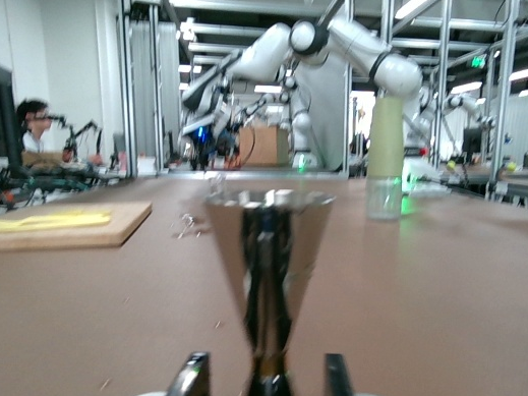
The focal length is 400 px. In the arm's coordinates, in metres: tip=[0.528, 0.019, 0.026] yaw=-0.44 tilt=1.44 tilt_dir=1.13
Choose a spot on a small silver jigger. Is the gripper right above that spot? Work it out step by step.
Small silver jigger: at (269, 230)
Where the gripper would land: (266, 373)
Gap right in the picture ≈ 0.004 m
Gap up in the picture ≈ -0.021 m (as if seen from straight overhead; perspective puts the point's pixel above the landing spot)
Picture right, in the arm's axes = (cos(yaw), sin(yaw)) = (cos(-0.44), sin(-0.44)) = (0.905, -0.426)
Picture up, in the arm's axes = (-sin(yaw), cos(yaw)) = (0.426, 0.905)
Move = gap right · picture right + gap up · picture up = 0.004 · (0.905, -0.426) + (-0.021) · (0.426, 0.905) = (-0.005, -0.021) m
Goal = tip + move = (0.528, 0.019) + (-0.005, -0.021) = (0.523, -0.002) m
Length of the move = √((-0.005)² + (-0.021)²) = 0.022 m
Lined up (within 0.02 m)? 0.022 ≥ 0.02, so no
